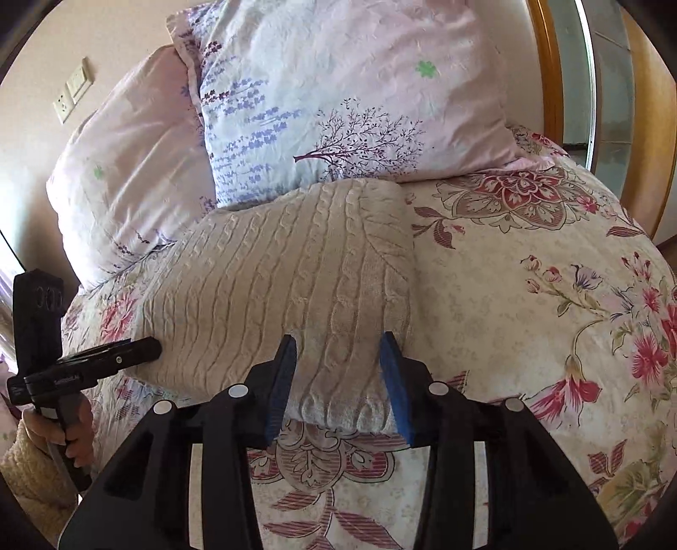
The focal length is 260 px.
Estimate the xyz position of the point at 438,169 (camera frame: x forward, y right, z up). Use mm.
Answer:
(251, 108, 113)

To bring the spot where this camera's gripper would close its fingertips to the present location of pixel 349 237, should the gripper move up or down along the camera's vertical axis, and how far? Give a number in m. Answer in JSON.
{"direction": "up", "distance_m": 0.061}

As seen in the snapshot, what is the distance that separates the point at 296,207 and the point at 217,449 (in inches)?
7.80

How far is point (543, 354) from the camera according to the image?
0.114m

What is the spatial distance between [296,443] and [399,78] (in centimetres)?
32.0

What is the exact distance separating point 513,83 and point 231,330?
55.2cm

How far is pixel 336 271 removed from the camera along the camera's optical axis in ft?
0.517

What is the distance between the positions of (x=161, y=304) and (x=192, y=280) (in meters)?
0.035

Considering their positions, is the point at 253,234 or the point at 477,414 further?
the point at 253,234

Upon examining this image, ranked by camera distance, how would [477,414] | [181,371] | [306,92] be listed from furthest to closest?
[306,92], [181,371], [477,414]

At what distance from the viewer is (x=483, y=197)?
230mm

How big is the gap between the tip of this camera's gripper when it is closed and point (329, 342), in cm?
0.6

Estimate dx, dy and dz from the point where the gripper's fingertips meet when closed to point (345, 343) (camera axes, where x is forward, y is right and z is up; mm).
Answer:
(-1, 3, 2)

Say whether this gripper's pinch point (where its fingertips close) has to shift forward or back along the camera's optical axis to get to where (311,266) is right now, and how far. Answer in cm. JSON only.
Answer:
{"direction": "forward", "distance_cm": 3.6}

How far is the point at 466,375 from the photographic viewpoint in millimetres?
127

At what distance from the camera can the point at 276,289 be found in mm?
161

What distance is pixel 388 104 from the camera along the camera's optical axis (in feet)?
0.712

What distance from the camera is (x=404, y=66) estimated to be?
0.197 m

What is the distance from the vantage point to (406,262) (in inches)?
6.14

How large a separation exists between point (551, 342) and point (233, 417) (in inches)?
6.72

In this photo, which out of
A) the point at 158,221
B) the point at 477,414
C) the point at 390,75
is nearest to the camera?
the point at 477,414

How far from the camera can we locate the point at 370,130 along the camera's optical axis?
0.234m

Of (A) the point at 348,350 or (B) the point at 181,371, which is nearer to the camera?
(A) the point at 348,350

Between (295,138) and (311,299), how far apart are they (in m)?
0.196

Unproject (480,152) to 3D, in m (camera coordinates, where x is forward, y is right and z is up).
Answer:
(0.234, 0.157, 0.134)

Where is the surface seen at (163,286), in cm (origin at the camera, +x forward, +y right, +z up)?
(18.9, -15.1, -1.1)

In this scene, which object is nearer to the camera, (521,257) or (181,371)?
(181,371)
